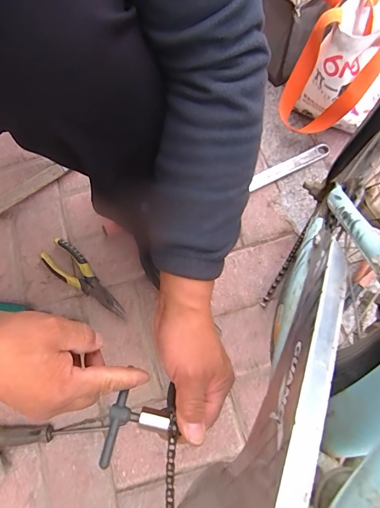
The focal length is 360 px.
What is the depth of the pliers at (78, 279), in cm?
63.2
